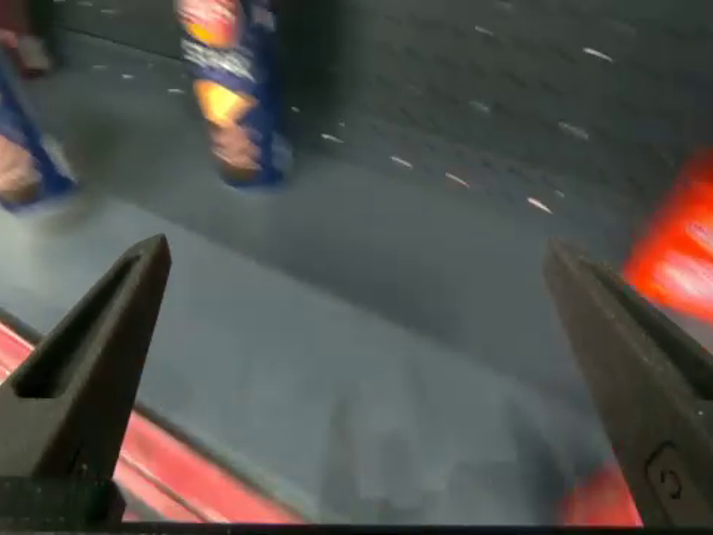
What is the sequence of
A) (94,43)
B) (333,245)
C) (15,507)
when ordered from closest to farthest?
1. (15,507)
2. (333,245)
3. (94,43)

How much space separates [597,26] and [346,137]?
0.729 ft

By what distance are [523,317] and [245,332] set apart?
202 millimetres

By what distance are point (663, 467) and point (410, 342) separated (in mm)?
263

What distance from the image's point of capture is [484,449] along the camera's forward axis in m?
0.30

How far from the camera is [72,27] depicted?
21.70 inches

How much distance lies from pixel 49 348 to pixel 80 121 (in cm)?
51.6

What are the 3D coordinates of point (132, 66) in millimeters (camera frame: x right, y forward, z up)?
(-261, 548, 235)

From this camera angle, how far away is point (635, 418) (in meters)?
0.09

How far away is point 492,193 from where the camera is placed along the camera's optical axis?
17.41 inches

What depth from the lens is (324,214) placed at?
0.42 meters

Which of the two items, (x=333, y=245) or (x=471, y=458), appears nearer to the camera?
(x=471, y=458)

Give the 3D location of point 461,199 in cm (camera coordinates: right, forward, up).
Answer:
(9.2, 43.9, 6.0)

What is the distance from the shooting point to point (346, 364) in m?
0.33

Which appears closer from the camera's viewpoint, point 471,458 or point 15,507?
point 15,507

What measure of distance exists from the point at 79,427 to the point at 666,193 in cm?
44.6

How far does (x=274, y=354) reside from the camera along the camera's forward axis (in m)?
0.34

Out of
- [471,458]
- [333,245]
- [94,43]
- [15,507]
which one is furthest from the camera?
[94,43]

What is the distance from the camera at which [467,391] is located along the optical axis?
1.057 ft

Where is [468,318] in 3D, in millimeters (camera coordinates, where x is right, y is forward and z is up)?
(81, 359, -37)

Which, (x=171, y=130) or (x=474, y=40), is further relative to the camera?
(x=171, y=130)

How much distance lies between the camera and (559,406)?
318 millimetres
